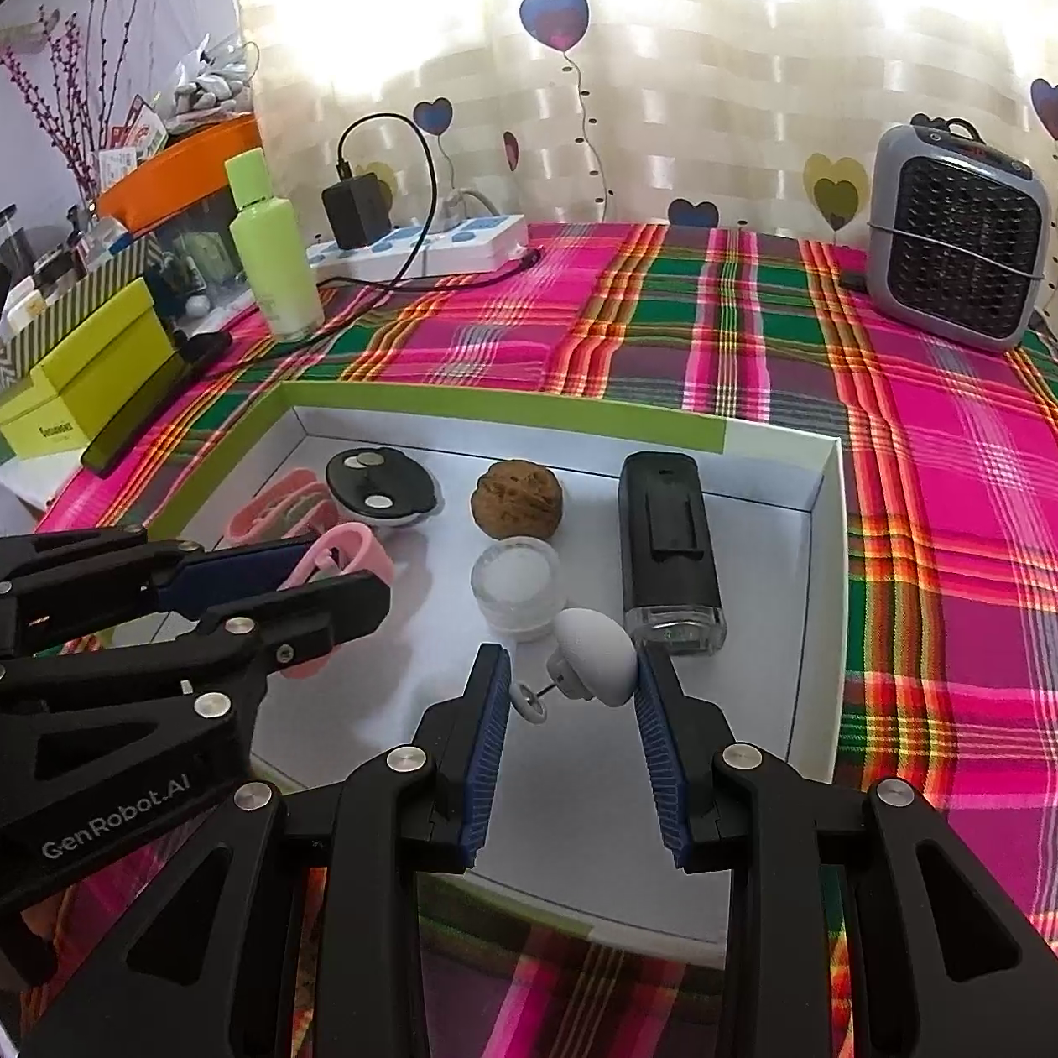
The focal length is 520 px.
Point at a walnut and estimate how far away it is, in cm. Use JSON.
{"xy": [517, 499], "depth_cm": 16.2}
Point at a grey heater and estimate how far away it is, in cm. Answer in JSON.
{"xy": [959, 219], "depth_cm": 18.6}
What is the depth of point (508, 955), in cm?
9.5
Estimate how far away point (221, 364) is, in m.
0.333
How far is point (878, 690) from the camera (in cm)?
12.6
